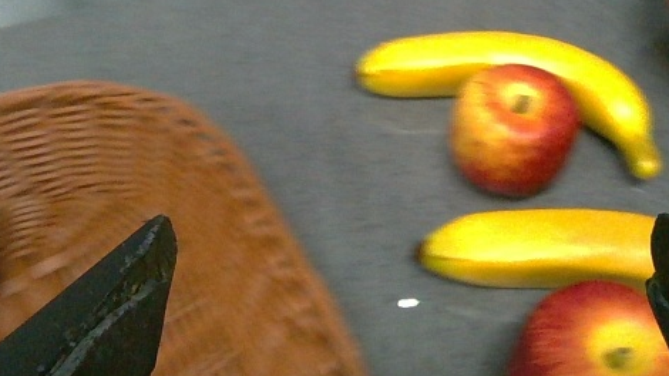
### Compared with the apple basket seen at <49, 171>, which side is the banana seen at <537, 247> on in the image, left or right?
Right.

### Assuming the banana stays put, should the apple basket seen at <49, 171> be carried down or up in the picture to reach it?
Down.

